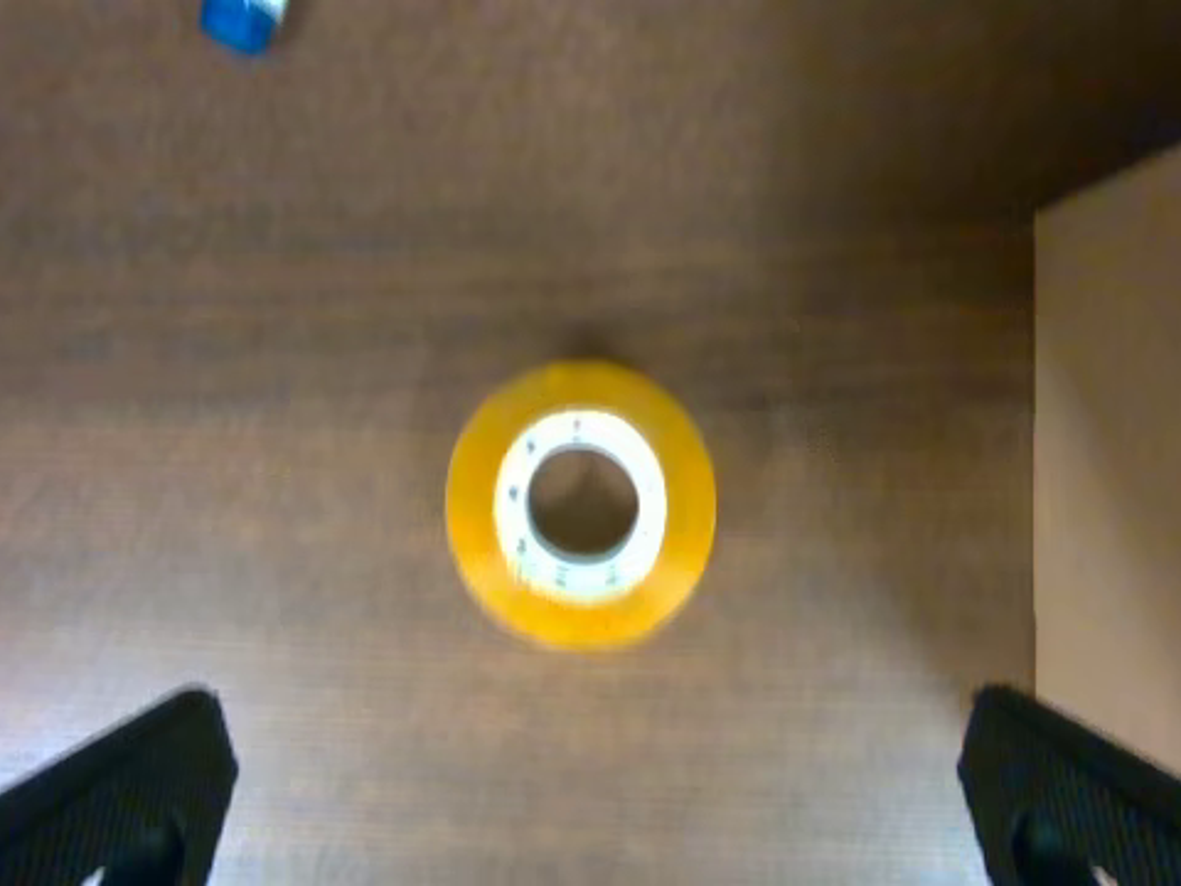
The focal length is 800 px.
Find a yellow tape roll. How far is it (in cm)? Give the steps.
Pixel: (574, 601)
Edge pixels: (580, 363), (580, 648)
Apparent size = 648 - 363 = 285 px
Physical size ≈ 5.7 cm
Depth = focal length · physical size / apparent size = 800 · 5.7 / 285 = 16.0 cm
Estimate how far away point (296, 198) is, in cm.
17.7
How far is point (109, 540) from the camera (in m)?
0.18
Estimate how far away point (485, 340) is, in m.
0.18
